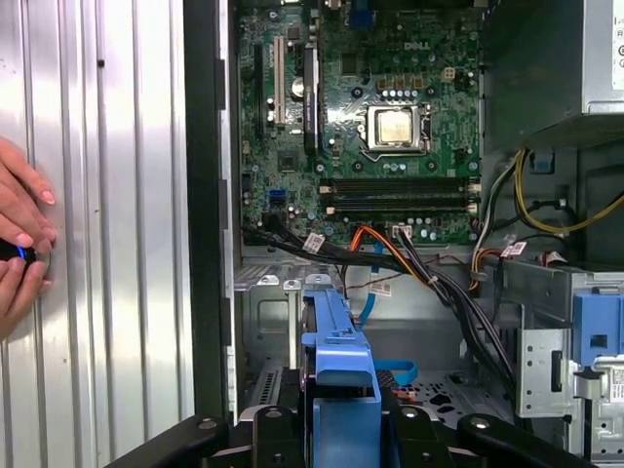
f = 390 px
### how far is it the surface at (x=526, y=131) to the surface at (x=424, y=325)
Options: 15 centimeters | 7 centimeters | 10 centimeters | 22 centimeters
22 centimeters

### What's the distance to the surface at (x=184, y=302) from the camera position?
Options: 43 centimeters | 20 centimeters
43 centimeters

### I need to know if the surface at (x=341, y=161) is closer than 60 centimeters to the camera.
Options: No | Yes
Yes

